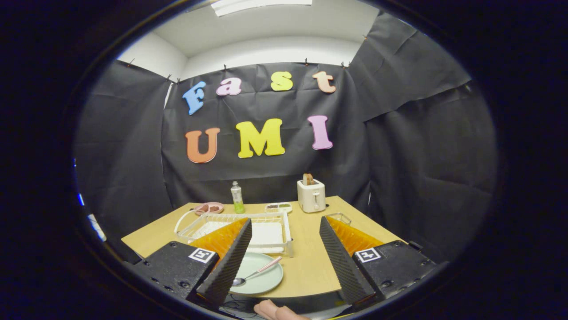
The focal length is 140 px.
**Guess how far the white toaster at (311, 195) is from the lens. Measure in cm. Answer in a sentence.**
The white toaster at (311, 195) is at a depth of 71.6cm.

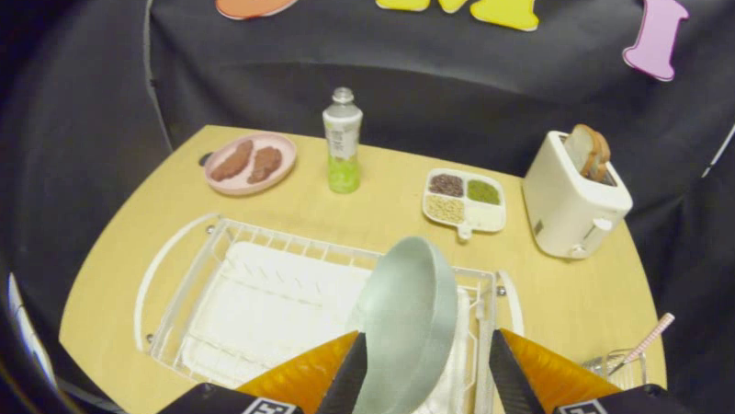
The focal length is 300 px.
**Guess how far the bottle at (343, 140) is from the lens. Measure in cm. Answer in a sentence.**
The bottle at (343, 140) is at a depth of 50.0cm.

